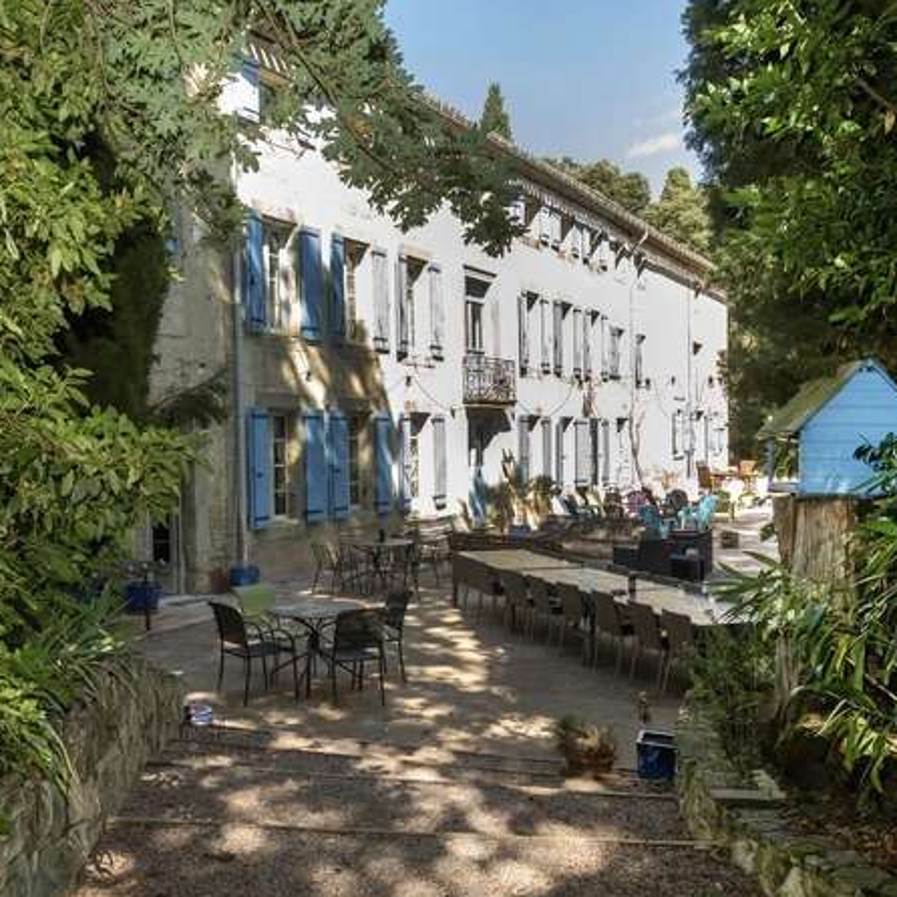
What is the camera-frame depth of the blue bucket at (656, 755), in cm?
616.4
